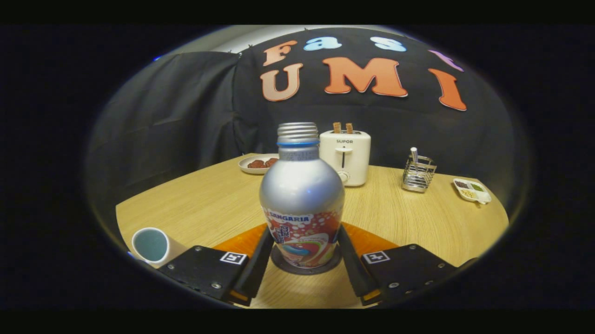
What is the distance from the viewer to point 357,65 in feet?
1.594

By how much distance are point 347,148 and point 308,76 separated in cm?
55.7

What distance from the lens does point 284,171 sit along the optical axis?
99 mm

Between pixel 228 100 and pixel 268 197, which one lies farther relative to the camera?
pixel 228 100

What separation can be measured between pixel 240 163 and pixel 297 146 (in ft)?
1.722

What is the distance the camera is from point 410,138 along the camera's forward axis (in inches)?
21.23

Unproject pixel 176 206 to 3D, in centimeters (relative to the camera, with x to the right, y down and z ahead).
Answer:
(-34.5, 10.6, 30.2)

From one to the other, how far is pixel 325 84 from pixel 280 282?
81.2cm

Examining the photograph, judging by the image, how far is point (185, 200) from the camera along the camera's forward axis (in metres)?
0.340

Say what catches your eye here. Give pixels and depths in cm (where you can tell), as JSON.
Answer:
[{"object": "dark round coaster", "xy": [304, 270]}, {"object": "white toaster", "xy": [346, 155], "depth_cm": 37.9}, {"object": "orange mat", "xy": [374, 242], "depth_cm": 9.8}, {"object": "small condiment dish", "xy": [472, 190]}, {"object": "white cup", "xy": [152, 246]}, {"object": "round wooden table", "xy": [209, 204], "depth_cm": 33.2}]

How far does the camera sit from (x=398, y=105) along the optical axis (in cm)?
50.1

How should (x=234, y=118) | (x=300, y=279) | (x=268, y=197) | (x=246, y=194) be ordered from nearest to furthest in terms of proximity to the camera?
(x=268, y=197), (x=300, y=279), (x=246, y=194), (x=234, y=118)

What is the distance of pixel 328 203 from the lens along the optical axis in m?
0.097

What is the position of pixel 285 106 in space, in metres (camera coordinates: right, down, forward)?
(-0.090, -0.426, 0.768)

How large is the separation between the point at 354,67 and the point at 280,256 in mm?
803

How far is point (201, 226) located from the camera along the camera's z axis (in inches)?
9.67

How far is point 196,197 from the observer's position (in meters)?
0.360

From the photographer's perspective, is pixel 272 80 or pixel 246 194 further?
pixel 272 80
